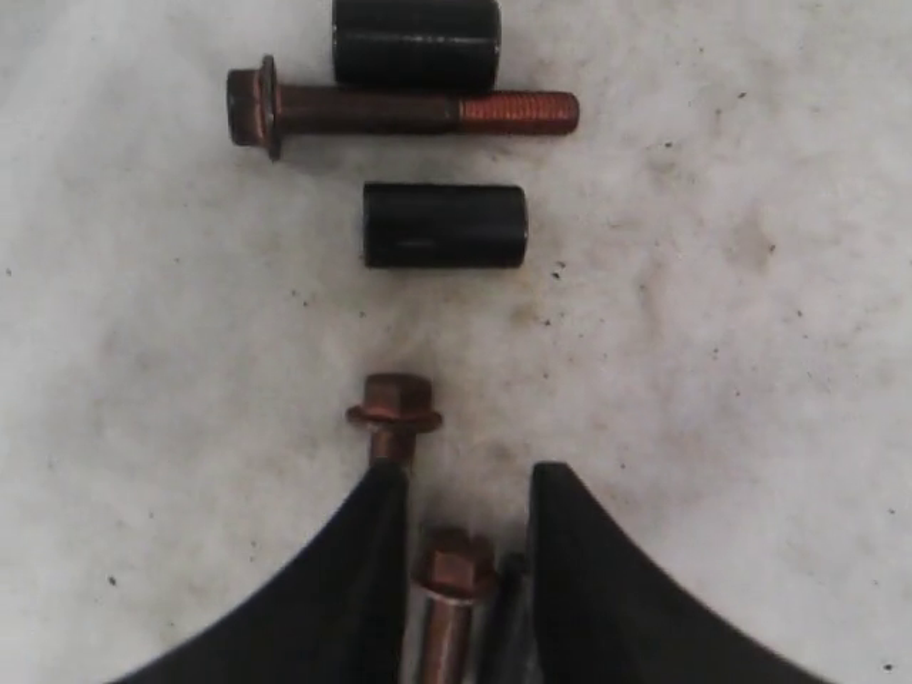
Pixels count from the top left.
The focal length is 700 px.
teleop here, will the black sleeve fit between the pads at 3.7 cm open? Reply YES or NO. YES
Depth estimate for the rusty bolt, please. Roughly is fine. 15 cm
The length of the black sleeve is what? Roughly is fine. 3 cm
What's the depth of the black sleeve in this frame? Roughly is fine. 14 cm
